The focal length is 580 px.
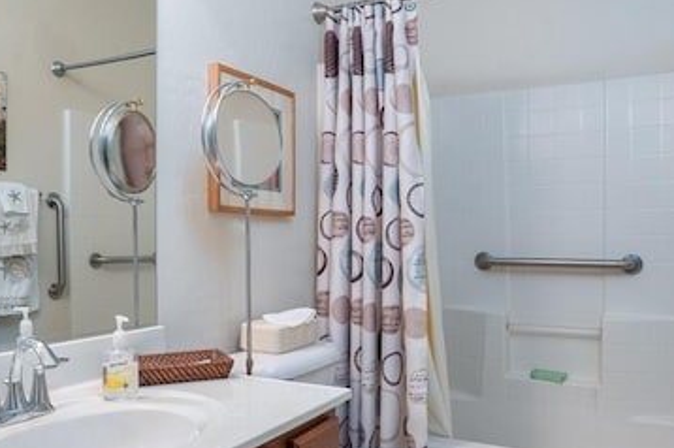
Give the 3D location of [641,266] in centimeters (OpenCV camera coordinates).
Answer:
(124, 18, 246)

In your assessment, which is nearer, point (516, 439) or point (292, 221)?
point (292, 221)

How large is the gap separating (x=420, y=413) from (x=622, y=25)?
1864 mm

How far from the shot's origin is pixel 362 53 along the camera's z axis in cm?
203

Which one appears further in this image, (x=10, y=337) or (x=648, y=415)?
(x=648, y=415)

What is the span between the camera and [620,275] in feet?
8.21

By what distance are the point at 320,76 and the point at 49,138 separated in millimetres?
1149

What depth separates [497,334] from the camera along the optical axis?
2.67 metres

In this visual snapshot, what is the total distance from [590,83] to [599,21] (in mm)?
264

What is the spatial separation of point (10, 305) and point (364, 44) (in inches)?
54.6

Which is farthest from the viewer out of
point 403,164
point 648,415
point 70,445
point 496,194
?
point 496,194

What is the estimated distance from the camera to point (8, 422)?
92cm

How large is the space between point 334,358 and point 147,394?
70cm

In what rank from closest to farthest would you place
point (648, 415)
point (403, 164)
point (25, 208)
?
point (25, 208) → point (403, 164) → point (648, 415)

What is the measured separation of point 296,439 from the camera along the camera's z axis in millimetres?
1023

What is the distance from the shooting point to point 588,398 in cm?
245

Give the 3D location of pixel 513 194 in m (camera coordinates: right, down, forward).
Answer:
(0.80, -0.12, 2.73)

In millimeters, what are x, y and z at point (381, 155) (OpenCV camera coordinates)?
(143, -224, 1988)

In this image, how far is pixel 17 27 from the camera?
114 centimetres

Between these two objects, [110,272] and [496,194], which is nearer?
[110,272]

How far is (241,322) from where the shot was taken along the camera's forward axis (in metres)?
1.70

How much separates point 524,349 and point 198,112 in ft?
6.00

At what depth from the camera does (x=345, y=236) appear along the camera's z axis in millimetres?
1990
